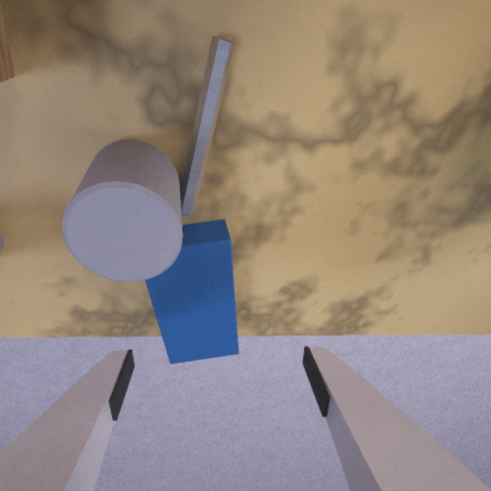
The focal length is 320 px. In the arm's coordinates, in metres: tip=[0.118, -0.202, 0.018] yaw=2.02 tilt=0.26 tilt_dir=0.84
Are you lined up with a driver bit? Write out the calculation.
Driver bit: pixel (205, 121)
Going straight down, the gripper lands at: (211, 308)
Gap right in the image ~ 0.002 m
Gap up in the image ~ 0.085 m
Image right, in the arm's axes = (cos(yaw), sin(yaw)) = (cos(2.02), sin(2.02)) = (-0.434, 0.901)
Image up, in the arm's axes = (-sin(yaw), cos(yaw)) = (-0.901, -0.434)
Move = gap right * image right + gap up * image up = 0.002 * (-0.434, 0.901) + 0.085 * (-0.901, -0.434) = (-0.077, -0.035) m
Goal = tip + move = (0.118, -0.202) + (-0.077, -0.035) = (0.041, -0.237) m
Length of the move = sqrt((-0.077)**2 + (-0.035)**2) = 0.085 m
Lined up (within 0.02 m)? 0.085 >= 0.02, so no
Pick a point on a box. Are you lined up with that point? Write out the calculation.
Box: pixel (198, 296)
Going straight down, the gripper lands at: (211, 308)
Gap right in the image ~ -0.006 m
Gap up in the image ~ 0.008 m
Image right, in the arm's axes = (cos(yaw), sin(yaw)) = (cos(2.02), sin(2.02)) = (-0.434, 0.901)
Image up, in the arm's axes = (-sin(yaw), cos(yaw)) = (-0.901, -0.434)
Move = gap right * image right + gap up * image up = -0.006 * (-0.434, 0.901) + 0.008 * (-0.901, -0.434) = (-0.005, -0.009) m
Goal = tip + move = (0.118, -0.202) + (-0.005, -0.009) = (0.113, -0.211) m
Length of the move = sqrt((-0.005)**2 + (-0.009)**2) = 0.010 m
Lined up (within 0.02 m)? 0.010 < 0.02, so yes
